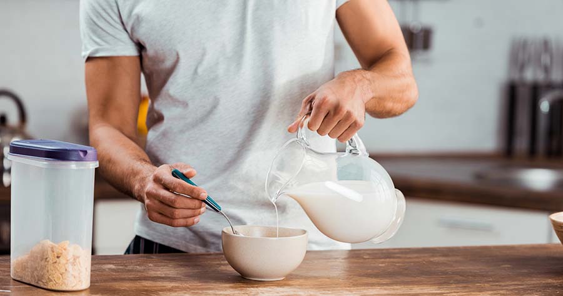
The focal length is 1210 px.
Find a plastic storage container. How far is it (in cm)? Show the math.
Position in the image: (51, 213)
Edge pixels: (50, 141), (52, 288)
Span in pixels = √((52 - 50)² + (288 - 141)²) = 147 px
Real span ≈ 22.9 cm
Distance = focal length × real span / span in pixels = 1210 × 22.9 / 147 = 188.5 cm
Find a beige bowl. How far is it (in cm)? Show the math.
Position in the image: (264, 251)
Edge pixels: (223, 250), (305, 251)
Span in pixels = √((305 - 223)² + (251 - 250)²) = 82 px
Real span ≈ 13.2 cm
Distance = focal length × real span / span in pixels = 1210 × 13.2 / 82 = 194.8 cm
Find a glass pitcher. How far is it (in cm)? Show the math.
Position in the image: (338, 189)
Edge pixels: (276, 156), (400, 223)
Span in pixels = √((400 - 276)² + (223 - 156)²) = 141 px
Real span ≈ 23.0 cm
Distance = focal length × real span / span in pixels = 1210 × 23.0 / 141 = 197.4 cm
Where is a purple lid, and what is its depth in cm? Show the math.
Position in the image: (53, 150)
Edge pixels: (10, 146), (97, 154)
Span in pixels = √((97 - 10)² + (154 - 146)²) = 87 px
Real span ≈ 13.5 cm
Distance = focal length × real span / span in pixels = 1210 × 13.5 / 87 = 187.8 cm
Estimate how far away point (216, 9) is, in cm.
235.6
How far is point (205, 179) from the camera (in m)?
2.381
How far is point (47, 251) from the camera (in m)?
1.870
